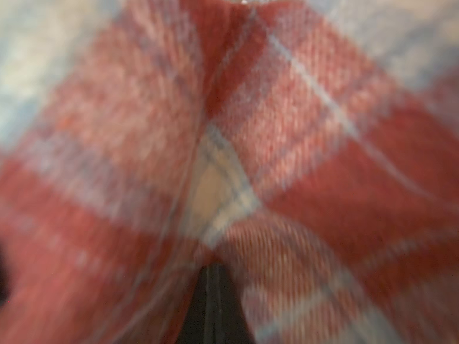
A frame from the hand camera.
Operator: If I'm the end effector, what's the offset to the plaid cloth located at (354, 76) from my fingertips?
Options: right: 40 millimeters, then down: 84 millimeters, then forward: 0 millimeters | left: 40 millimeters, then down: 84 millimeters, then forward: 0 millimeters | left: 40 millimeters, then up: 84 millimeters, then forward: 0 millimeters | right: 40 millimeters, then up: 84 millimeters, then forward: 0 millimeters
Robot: right: 40 millimeters, then up: 84 millimeters, then forward: 0 millimeters
